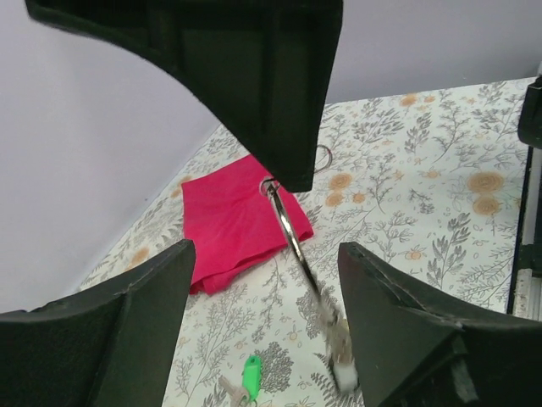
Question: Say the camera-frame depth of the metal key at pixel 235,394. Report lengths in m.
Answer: In this image, the depth of the metal key at pixel 235,394 is roughly 0.366 m.

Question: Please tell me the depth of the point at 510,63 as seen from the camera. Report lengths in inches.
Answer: The distance from the camera to the point at 510,63 is 21.6 in.

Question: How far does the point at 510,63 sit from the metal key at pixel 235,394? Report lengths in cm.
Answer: distance from the metal key at pixel 235,394 to the point at 510,63 is roughly 65.8 cm

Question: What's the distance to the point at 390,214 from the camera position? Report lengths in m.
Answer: The range from the camera to the point at 390,214 is 0.447 m.

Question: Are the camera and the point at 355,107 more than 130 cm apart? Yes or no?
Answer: No.

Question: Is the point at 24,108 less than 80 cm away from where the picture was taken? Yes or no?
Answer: Yes.

